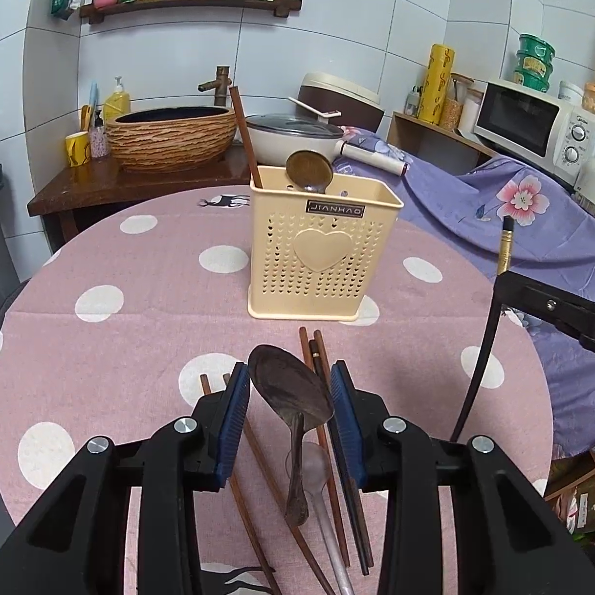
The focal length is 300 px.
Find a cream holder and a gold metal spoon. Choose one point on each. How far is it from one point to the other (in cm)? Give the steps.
Cream holder: pixel (324, 236), depth ≈ 27.3 cm
Gold metal spoon: pixel (310, 167), depth ≈ 27.9 cm
Gap in the image plane ≈ 7.3 cm
Depth gap = 27.9 - 27.3 = 0.6 cm
Total distance = sqrt(gap in the image plane^2 + depth gap^2) = sqrt(7.3^2 + 0.6^2) = 7.3 cm
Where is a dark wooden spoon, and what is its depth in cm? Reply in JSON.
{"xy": [290, 392], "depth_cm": 10.6}
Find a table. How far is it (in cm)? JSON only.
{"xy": [121, 334], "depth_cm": 29.1}
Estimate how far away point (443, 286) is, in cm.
43.9
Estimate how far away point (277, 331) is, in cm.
32.8
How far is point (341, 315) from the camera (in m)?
0.351
